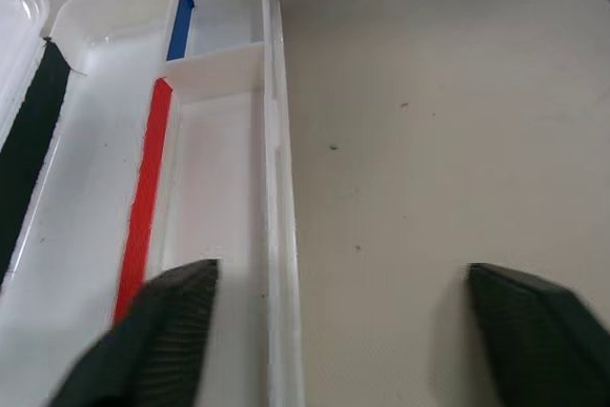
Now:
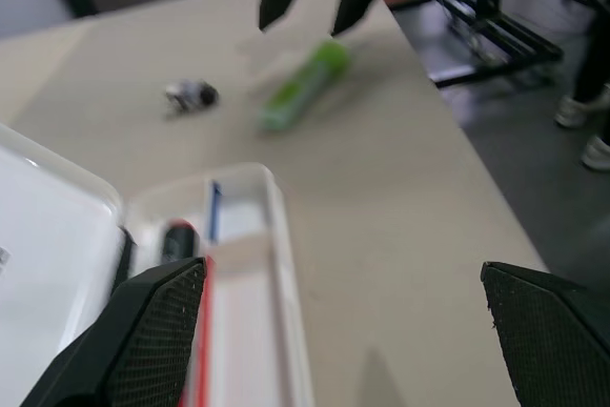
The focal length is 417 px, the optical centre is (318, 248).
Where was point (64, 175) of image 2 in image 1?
out of view
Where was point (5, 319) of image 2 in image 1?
out of view
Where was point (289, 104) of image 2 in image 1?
out of view
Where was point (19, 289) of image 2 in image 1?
out of view
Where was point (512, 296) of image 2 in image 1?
on the gripper
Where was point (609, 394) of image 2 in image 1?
on the gripper
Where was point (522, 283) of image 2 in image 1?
on the gripper
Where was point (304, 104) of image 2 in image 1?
out of view
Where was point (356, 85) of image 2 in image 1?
out of view
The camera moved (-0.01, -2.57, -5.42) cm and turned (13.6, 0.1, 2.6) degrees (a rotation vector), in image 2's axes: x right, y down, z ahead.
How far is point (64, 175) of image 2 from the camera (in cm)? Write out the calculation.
In image 1: out of view, so can't triangulate
Estimated depth ≈ 21.7 cm
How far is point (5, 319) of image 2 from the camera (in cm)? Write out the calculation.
In image 1: out of view, so can't triangulate
Estimated depth ≈ 16.1 cm
